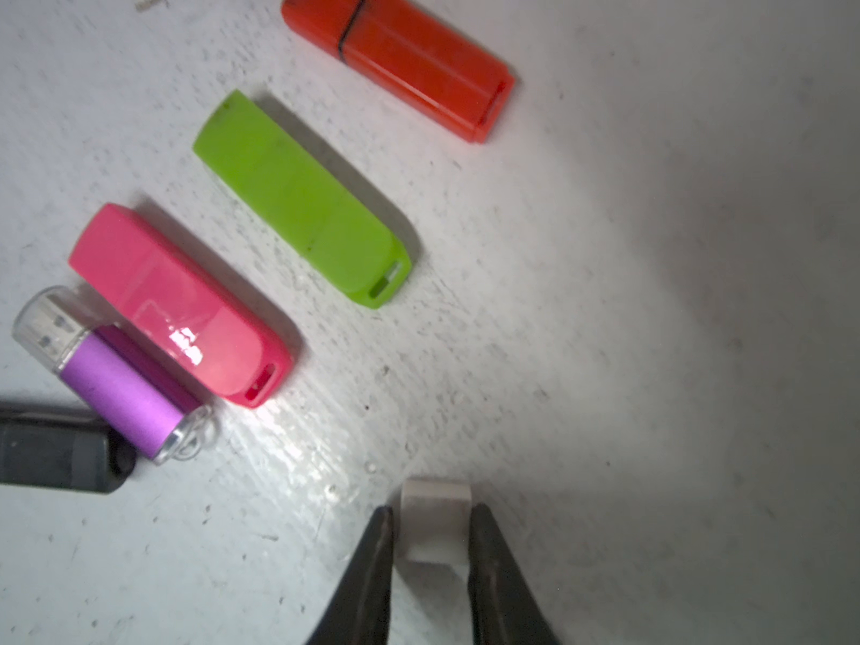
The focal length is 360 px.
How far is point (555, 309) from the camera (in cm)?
9.3
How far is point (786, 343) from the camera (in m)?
0.09
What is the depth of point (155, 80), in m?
0.09
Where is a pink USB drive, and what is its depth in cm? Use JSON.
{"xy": [145, 276], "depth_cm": 8.7}
